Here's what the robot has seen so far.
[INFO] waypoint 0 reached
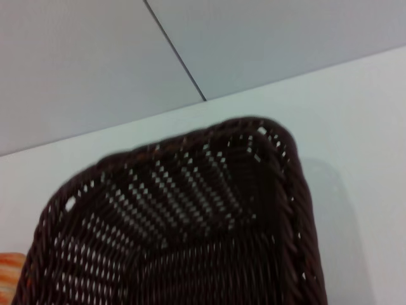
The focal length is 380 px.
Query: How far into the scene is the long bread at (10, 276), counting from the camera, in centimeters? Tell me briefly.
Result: Close to 37.9 centimeters.
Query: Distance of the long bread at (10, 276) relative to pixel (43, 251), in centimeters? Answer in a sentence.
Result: The distance is about 11.2 centimeters.
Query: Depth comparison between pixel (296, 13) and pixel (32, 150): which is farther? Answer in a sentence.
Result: That would be pixel (32, 150).
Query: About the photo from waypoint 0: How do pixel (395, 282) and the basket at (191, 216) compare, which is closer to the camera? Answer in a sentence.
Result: That's pixel (395, 282).
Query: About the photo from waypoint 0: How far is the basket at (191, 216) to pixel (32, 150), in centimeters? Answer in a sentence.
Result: The distance is about 37.0 centimeters.
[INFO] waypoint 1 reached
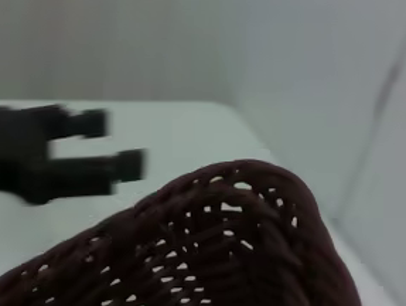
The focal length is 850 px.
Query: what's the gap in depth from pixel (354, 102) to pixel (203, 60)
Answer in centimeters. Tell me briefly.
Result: 27.3 centimeters more distance.
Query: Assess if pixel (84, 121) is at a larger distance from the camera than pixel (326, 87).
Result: no
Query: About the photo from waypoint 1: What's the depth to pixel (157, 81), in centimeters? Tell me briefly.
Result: Approximately 119.9 centimeters.
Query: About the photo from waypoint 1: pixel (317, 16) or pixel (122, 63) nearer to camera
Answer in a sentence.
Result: Pixel (317, 16) is closer to the camera.
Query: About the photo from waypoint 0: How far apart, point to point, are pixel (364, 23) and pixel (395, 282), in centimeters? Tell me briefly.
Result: Just about 24.8 centimeters.
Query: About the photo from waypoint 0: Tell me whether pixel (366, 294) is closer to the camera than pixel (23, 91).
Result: yes
